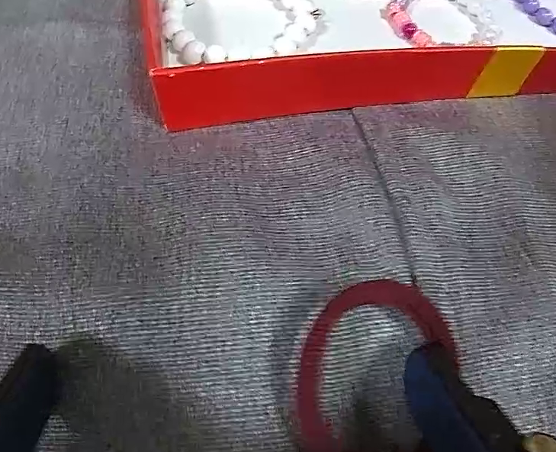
**Question:** how about point (370, 67), is it farther than 0.3 meters from the camera
Yes or no?
**Answer:** No.

**Question:** Tell me the distance between point (151, 31) and point (268, 339). Give it in m.
**Answer:** It's about 0.111 meters.

**Question:** Estimate the real-world distance between point (271, 60) and point (284, 328). Give it in m.
**Answer:** Approximately 0.082 meters.

**Question:** Where along the depth axis is point (340, 424), counting from the camera? Give it in m.
**Answer:** 0.109 meters or so.

